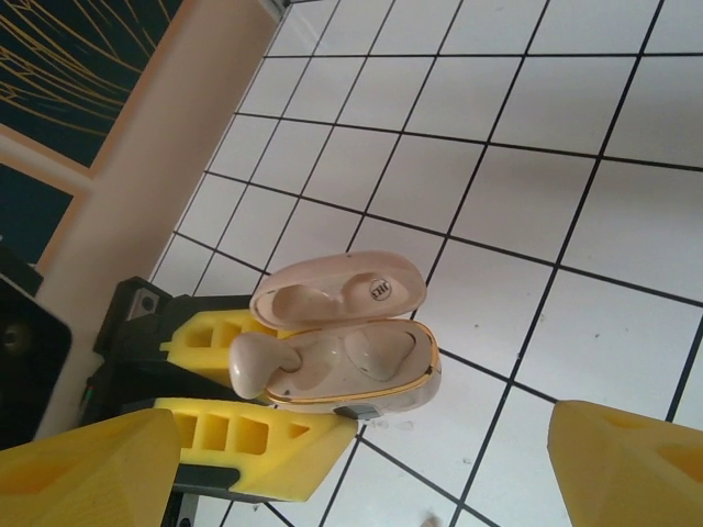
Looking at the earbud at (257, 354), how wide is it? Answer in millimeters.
18 mm.
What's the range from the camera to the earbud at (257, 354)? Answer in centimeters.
11.9 cm.
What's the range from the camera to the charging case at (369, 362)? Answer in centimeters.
11.9 cm.
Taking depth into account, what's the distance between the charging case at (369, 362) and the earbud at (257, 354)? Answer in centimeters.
3.1 cm.
